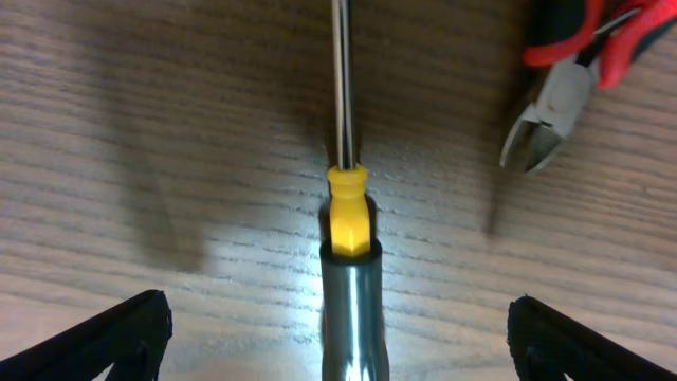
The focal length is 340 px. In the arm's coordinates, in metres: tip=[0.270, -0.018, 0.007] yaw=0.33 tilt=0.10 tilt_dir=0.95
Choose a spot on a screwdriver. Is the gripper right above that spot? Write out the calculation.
Screwdriver: at (347, 206)
Going straight down, the gripper lands at: (336, 304)
Error right in the picture ≈ 0.003 m
Error up in the picture ≈ 0.028 m
Picture right, in the arm's axes = (cos(yaw), sin(yaw)) = (cos(0.33), sin(0.33)) = (0.946, 0.324)
Picture up, in the arm's axes = (-sin(yaw), cos(yaw)) = (-0.324, 0.946)
Move = error right · picture right + error up · picture up = 0.003 · (0.946, 0.324) + 0.028 · (-0.324, 0.946) = (-0.006, 0.027) m
New position = tip + move = (0.270, -0.018) + (-0.006, 0.027) = (0.264, 0.009) m
Distance to move = √((-0.006)² + 0.027²) = 0.028 m
Lined up (within 0.02 m)? 0.028 ≥ 0.02, so no
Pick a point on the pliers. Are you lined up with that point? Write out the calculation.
Pliers: at (551, 111)
Going straight down, the gripper lands at: (336, 304)
Error right in the picture ≈ 0.055 m
Error up in the picture ≈ 0.054 m
Picture right, in the arm's axes = (cos(yaw), sin(yaw)) = (cos(0.33), sin(0.33)) = (0.946, 0.324)
Picture up, in the arm's axes = (-sin(yaw), cos(yaw)) = (-0.324, 0.946)
Move = error right · picture right + error up · picture up = 0.055 · (0.946, 0.324) + 0.054 · (-0.324, 0.946) = (0.035, 0.069) m
New position = tip + move = (0.270, -0.018) + (0.035, 0.069) = (0.305, 0.051) m
Distance to move = √(0.035² + 0.069²) = 0.077 m
Lined up (within 0.02 m)? 0.077 ≥ 0.02, so no
